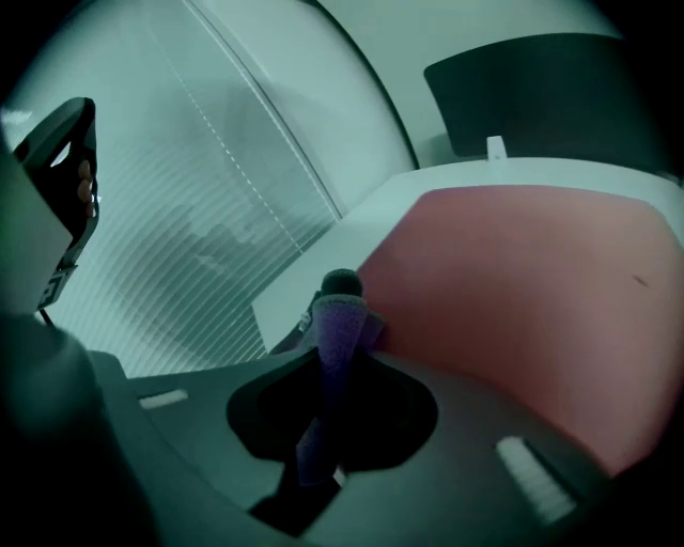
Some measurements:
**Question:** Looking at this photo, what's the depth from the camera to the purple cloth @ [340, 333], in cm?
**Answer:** 9.0 centimeters

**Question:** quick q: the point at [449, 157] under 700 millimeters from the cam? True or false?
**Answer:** true

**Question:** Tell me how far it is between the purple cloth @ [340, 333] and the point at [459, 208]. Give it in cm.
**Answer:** 23.5 centimeters

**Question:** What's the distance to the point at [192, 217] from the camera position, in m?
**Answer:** 0.261 meters

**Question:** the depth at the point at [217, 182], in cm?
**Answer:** 27.0 centimeters

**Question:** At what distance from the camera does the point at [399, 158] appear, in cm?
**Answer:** 49.9 centimeters

